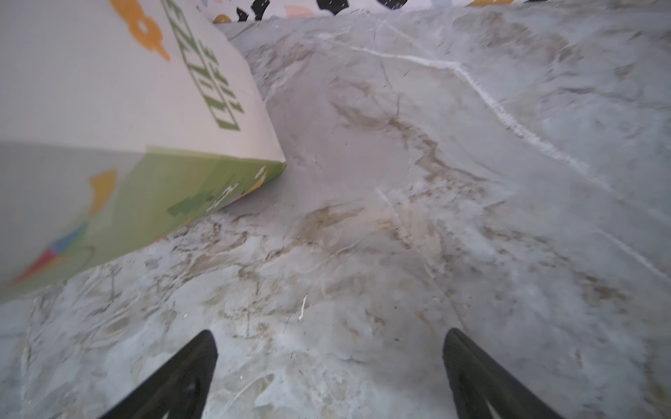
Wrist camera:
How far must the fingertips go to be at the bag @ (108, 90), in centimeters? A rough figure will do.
12
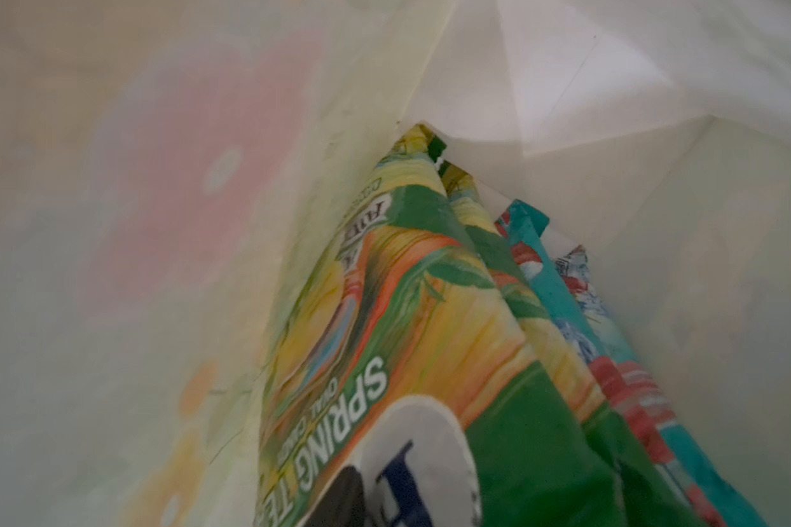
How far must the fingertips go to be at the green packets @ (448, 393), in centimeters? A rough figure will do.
2
